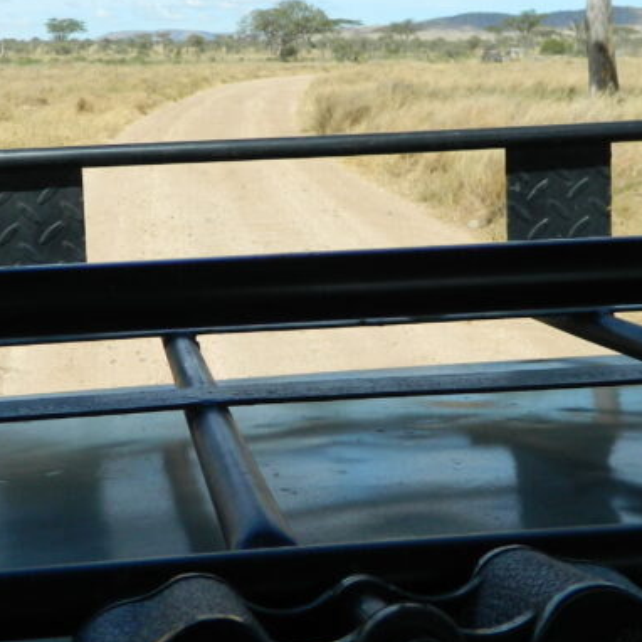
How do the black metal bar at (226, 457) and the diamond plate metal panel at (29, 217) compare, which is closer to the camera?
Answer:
the black metal bar
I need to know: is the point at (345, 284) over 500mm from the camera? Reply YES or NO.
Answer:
YES
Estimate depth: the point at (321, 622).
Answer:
approx. 1176mm
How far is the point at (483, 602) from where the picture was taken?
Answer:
approx. 1177mm
